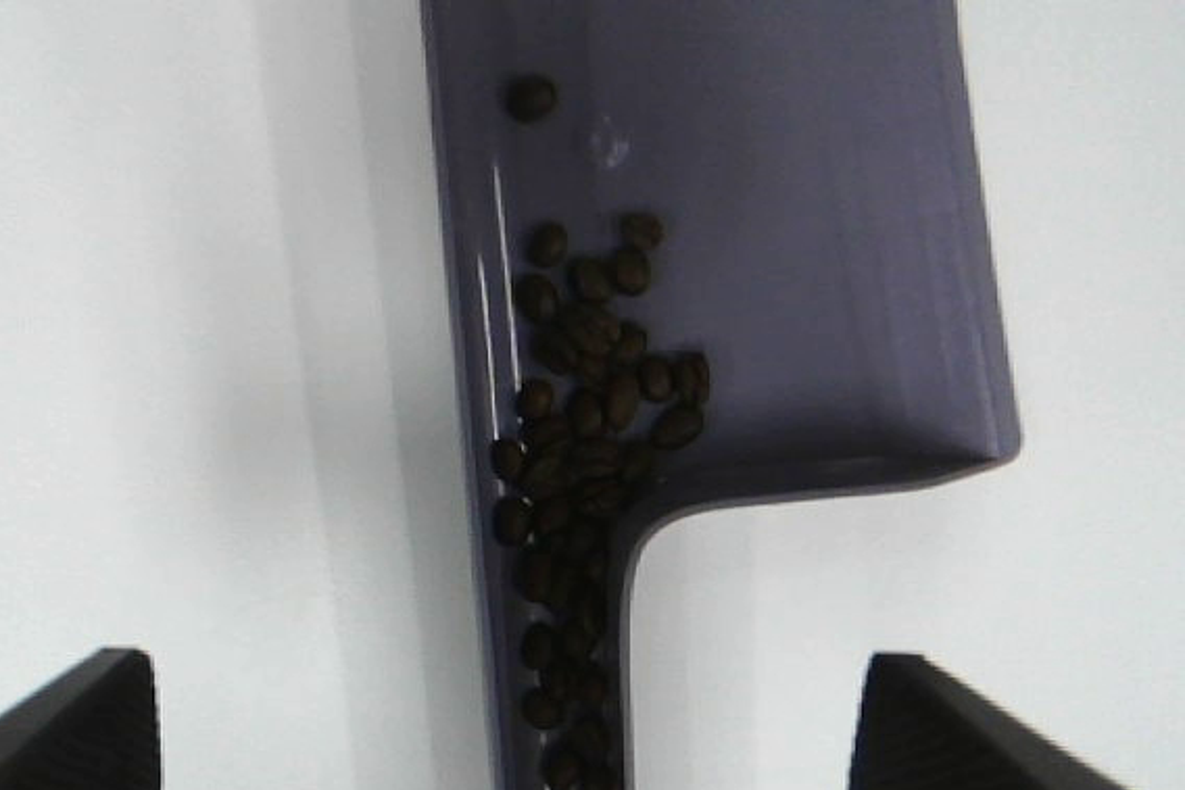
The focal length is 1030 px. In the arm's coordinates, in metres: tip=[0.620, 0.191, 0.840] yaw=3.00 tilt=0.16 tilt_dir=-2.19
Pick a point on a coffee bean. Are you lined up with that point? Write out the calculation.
Coffee bean: at (581, 447)
Spot straight below the gripper: (465, 468)
Gap right in the picture ≈ 0.027 m
Gap up in the picture ≈ 0.007 m
Picture right, in the arm's axes = (cos(yaw), sin(yaw)) = (cos(3.00), sin(3.00)) = (-0.990, 0.141)
Picture up, in the arm's axes = (-sin(yaw), cos(yaw)) = (-0.141, -0.990)
Move = gap right × picture right + gap up × picture up = 0.027 × (-0.990, 0.141) + 0.007 × (-0.141, -0.990) = (-0.028, -0.003) m
New position = tip + move = (0.620, 0.191) + (-0.028, -0.003) = (0.592, 0.188) m
Distance to move = √((-0.028)² + (-0.003)²) = 0.028 m
Lined up (within 0.02 m)? 0.028 ≥ 0.02, so no
